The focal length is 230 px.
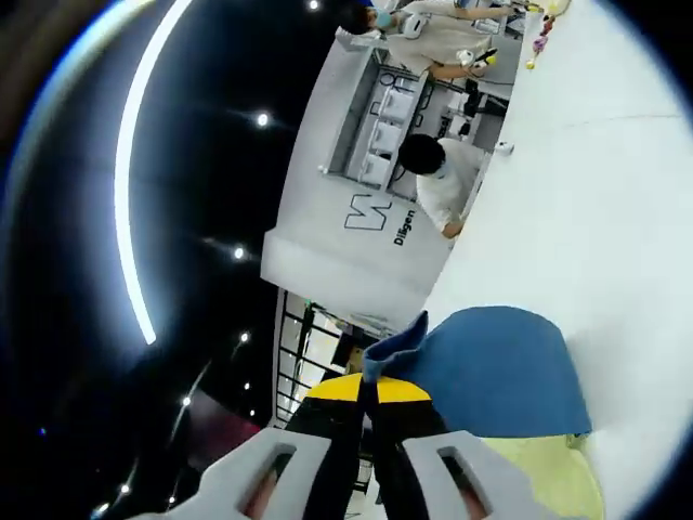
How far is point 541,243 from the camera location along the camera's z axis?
119mm

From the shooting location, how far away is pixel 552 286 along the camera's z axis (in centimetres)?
9.6
